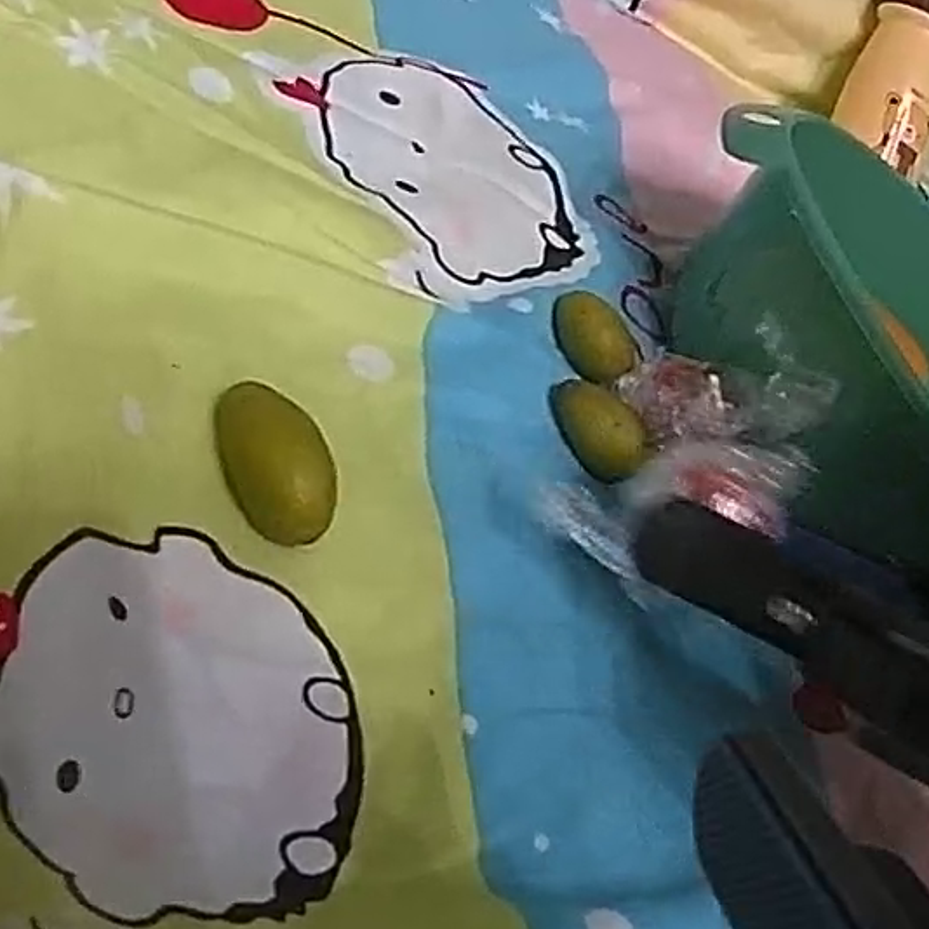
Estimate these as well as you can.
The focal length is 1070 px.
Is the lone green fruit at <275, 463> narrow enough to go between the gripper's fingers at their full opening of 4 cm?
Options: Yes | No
Yes
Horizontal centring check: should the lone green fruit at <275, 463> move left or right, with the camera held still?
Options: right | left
right
